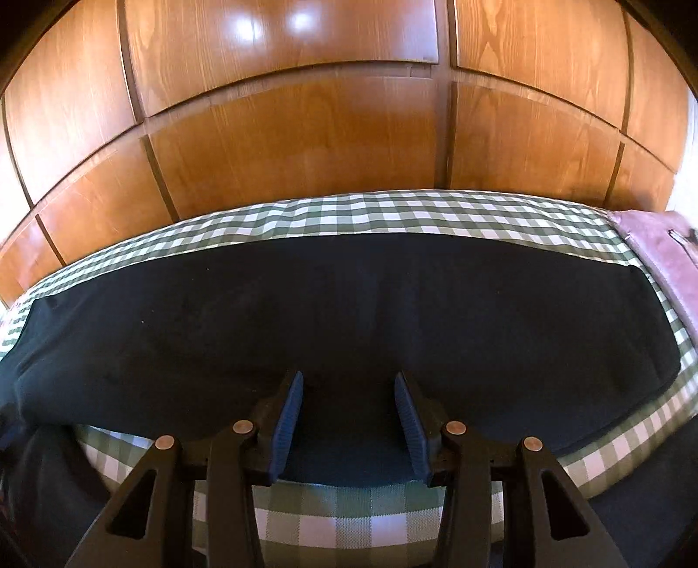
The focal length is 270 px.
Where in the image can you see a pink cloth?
(655, 245)

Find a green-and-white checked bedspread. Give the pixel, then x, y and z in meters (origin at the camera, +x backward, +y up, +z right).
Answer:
[349, 210], at (-0.239, 0.087, 0.005)

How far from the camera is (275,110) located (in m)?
0.24

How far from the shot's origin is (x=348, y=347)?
0.436 ft

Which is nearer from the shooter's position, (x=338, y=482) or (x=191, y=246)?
(x=338, y=482)

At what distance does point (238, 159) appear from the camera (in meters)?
0.28

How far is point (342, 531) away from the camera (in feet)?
0.26

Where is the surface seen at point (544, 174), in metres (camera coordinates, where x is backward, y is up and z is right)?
(-0.285, 0.196, 0.307)

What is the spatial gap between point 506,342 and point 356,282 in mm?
94

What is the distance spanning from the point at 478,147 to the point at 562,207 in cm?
13.9

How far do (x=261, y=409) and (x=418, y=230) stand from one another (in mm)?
183

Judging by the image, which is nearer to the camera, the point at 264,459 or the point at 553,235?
the point at 264,459

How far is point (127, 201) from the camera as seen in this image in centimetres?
28.4

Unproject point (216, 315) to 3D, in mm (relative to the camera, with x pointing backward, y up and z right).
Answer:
(-154, -8, -81)

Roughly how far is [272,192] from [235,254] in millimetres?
161

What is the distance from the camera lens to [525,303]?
13.9cm

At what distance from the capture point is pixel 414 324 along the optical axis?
13.7 centimetres

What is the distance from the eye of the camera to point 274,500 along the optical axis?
88 mm

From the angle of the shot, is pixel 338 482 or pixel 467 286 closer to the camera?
pixel 338 482
